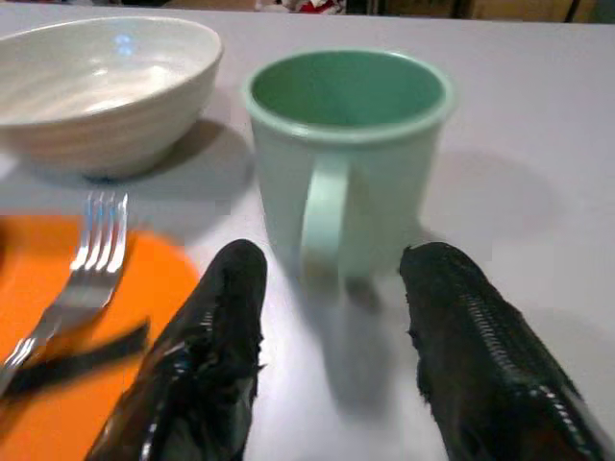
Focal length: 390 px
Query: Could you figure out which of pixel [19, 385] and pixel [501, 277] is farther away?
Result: pixel [501, 277]
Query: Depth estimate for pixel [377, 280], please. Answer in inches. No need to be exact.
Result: 7
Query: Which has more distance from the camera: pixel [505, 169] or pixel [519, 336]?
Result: pixel [505, 169]
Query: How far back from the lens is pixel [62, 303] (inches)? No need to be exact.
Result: 7
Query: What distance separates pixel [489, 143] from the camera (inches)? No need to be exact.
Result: 11
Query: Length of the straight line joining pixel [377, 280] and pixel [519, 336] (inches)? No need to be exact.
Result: 5
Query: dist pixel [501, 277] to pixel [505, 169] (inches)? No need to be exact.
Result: 4
